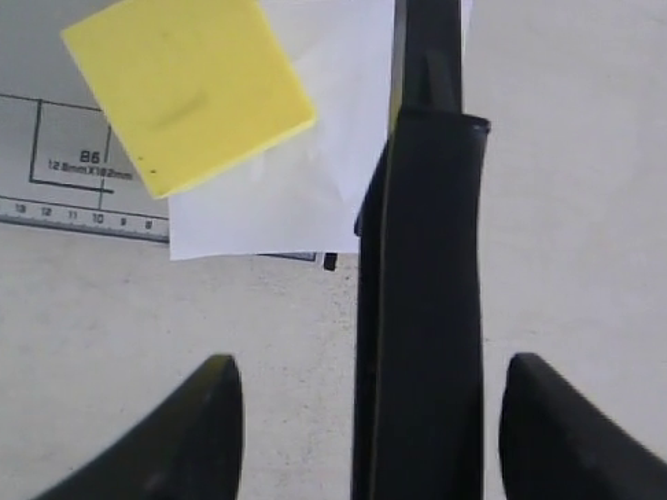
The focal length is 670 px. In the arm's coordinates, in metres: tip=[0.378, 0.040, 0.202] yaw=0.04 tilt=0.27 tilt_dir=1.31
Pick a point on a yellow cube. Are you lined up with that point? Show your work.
Yellow cube: pixel (190, 73)
Going straight down, the gripper lands at: (374, 400)
Error right in the picture ≈ -0.051 m
Error up in the picture ≈ 0.068 m
Picture right, in the arm's axes = (cos(yaw), sin(yaw)) = (cos(0.04), sin(0.04)) = (0.999, 0.040)
Picture up, in the arm's axes = (-sin(yaw), cos(yaw)) = (-0.040, 0.999)
Move = error right × picture right + error up × picture up = -0.051 × (0.999, 0.040) + 0.068 × (-0.040, 0.999) = (-0.054, 0.066) m
New position = tip + move = (0.378, 0.040) + (-0.054, 0.066) = (0.324, 0.106) m
Length of the move = √((-0.054)² + 0.066²) = 0.085 m
Lined up (within 0.02 m)? 0.085 ≥ 0.02, so no
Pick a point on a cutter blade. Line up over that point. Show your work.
Cutter blade: pixel (422, 334)
Going straight down, the gripper lands at: (374, 400)
Error right in the picture ≈ 0.006 m
Error up in the picture ≈ 0.015 m
Picture right, in the arm's axes = (cos(yaw), sin(yaw)) = (cos(0.04), sin(0.04)) = (0.999, 0.040)
Picture up, in the arm's axes = (-sin(yaw), cos(yaw)) = (-0.040, 0.999)
Move = error right × picture right + error up × picture up = 0.006 × (0.999, 0.040) + 0.015 × (-0.040, 0.999) = (0.005, 0.015) m
New position = tip + move = (0.378, 0.040) + (0.005, 0.015) = (0.383, 0.055) m
Length of the move = √(0.005² + 0.015²) = 0.016 m
Lined up before moving (within 0.02 m)? 0.016 < 0.02, so yes
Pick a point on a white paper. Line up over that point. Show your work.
White paper: pixel (313, 183)
Going straight down, the gripper lands at: (374, 400)
Error right in the picture ≈ -0.010 m
Error up in the picture ≈ 0.031 m
Picture right, in the arm's axes = (cos(yaw), sin(yaw)) = (cos(0.04), sin(0.04)) = (0.999, 0.040)
Picture up, in the arm's axes = (-sin(yaw), cos(yaw)) = (-0.040, 0.999)
Move = error right × picture right + error up × picture up = -0.010 × (0.999, 0.040) + 0.031 × (-0.040, 0.999) = (-0.011, 0.031) m
New position = tip + move = (0.378, 0.040) + (-0.011, 0.031) = (0.367, 0.071) m
Length of the move = √((-0.011)² + 0.031²) = 0.033 m
Lined up before moving (within 0.02 m)? 0.033 ≥ 0.02, so no
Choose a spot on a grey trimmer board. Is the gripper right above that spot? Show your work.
Grey trimmer board: pixel (24, 85)
Going straight down, the gripper lands at: (374, 400)
Error right in the picture ≈ -0.125 m
Error up in the picture ≈ 0.067 m
Picture right, in the arm's axes = (cos(yaw), sin(yaw)) = (cos(0.04), sin(0.04)) = (0.999, 0.040)
Picture up, in the arm's axes = (-sin(yaw), cos(yaw)) = (-0.040, 0.999)
Move = error right × picture right + error up × picture up = -0.125 × (0.999, 0.040) + 0.067 × (-0.040, 0.999) = (-0.128, 0.062) m
New position = tip + move = (0.378, 0.040) + (-0.128, 0.062) = (0.250, 0.102) m
Length of the move = √((-0.128)² + 0.062²) = 0.142 m
Lined up (within 0.02 m)? 0.142 ≥ 0.02, so no
